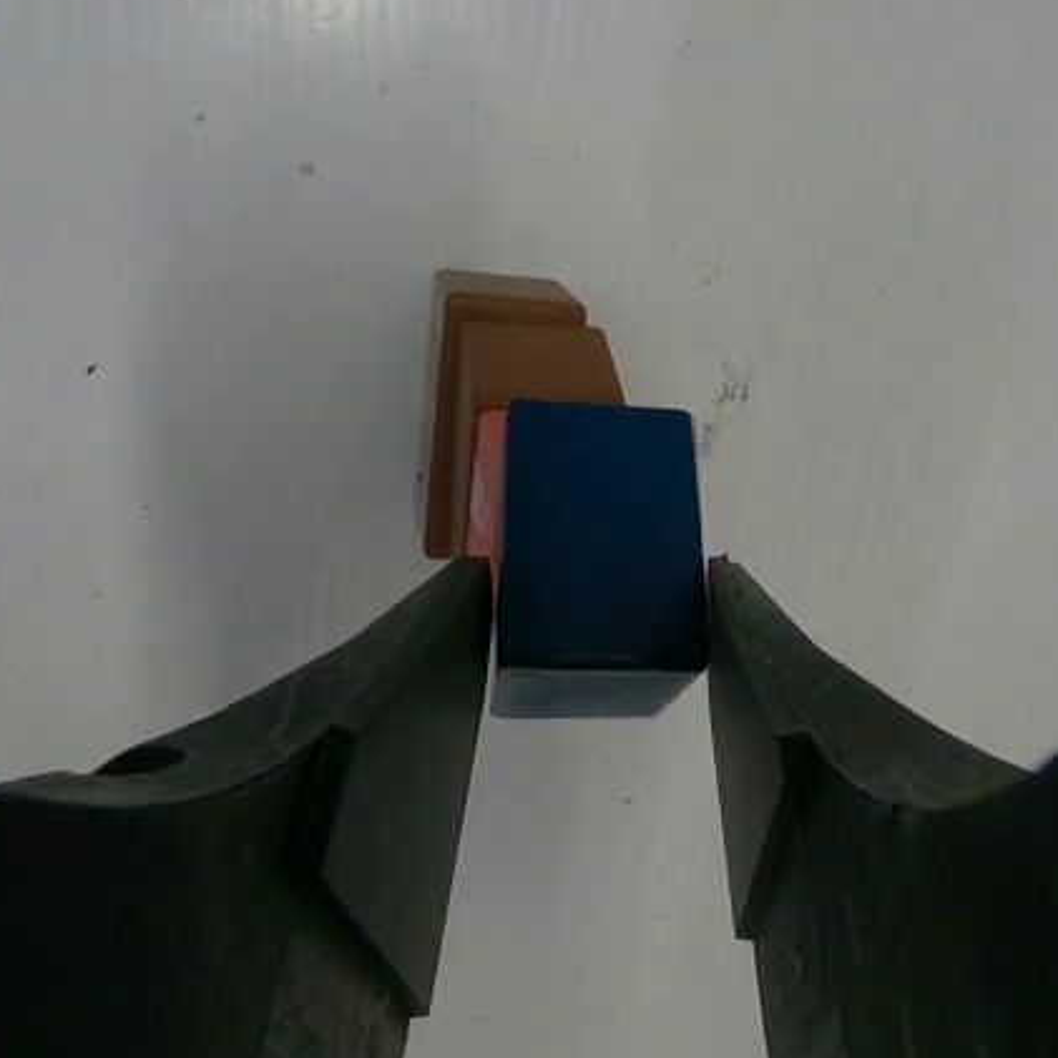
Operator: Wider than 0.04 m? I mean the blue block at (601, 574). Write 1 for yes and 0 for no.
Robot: 0
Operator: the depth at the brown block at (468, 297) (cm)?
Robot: I'd estimate 20.1 cm.
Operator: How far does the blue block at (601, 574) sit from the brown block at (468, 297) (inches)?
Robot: Roughly 3.3 in.
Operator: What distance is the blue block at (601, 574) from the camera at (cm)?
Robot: 14.1 cm, roughly.
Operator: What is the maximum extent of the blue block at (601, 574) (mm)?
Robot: That's around 48 mm.
